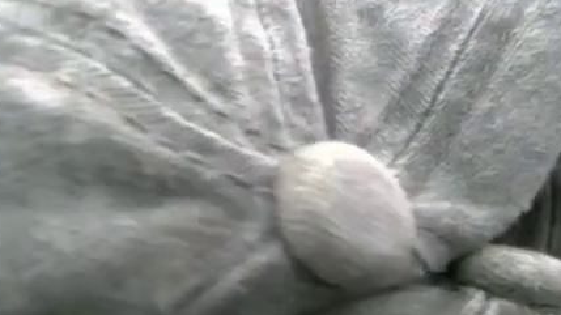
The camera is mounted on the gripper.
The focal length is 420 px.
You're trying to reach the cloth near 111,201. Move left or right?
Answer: left
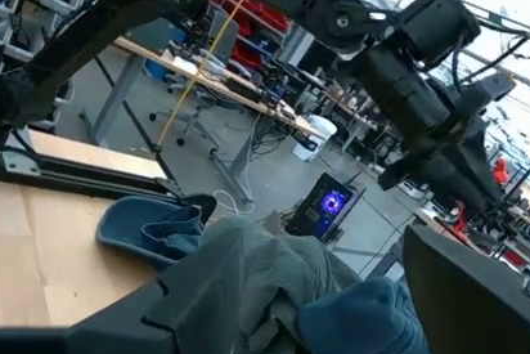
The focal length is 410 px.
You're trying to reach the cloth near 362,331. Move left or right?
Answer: right
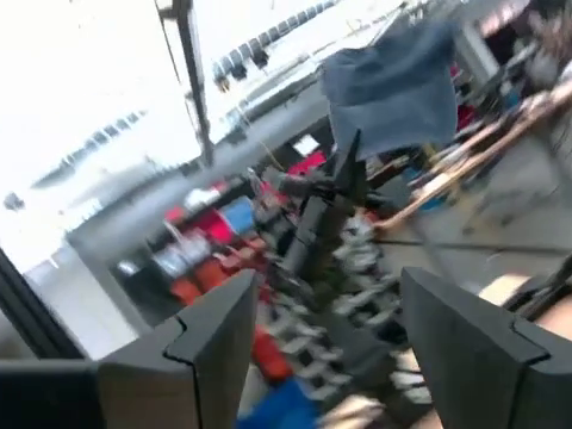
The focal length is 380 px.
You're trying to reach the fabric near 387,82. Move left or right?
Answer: right
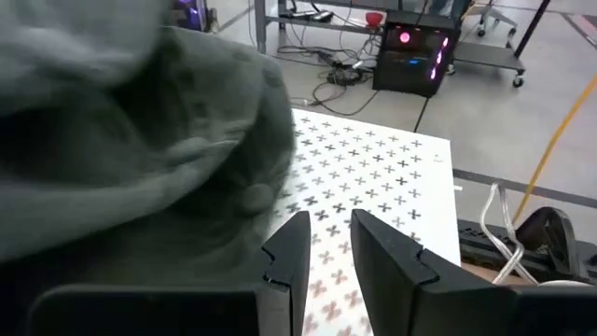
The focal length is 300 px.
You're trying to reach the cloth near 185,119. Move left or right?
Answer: left
